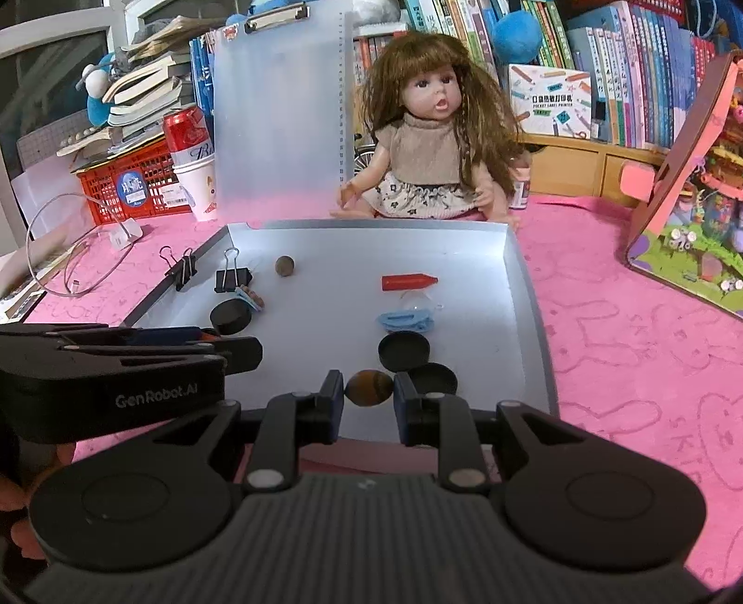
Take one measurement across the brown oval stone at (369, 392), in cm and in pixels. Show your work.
Physical size ~ 1.7 cm
Edge pixels: (369, 370), (369, 407)
Size in pixels = 407 - 370 = 37 px
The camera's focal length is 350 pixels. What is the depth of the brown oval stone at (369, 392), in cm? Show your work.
Distance from the camera = focal length * physical size / size in pixels = 350 * 1.7 / 37 = 16.1 cm
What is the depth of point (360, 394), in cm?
14.7
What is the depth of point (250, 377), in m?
0.223
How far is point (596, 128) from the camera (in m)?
0.354
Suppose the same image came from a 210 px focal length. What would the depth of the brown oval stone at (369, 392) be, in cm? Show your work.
Distance from the camera = focal length * physical size / size in pixels = 210 * 1.7 / 37 = 9.6 cm
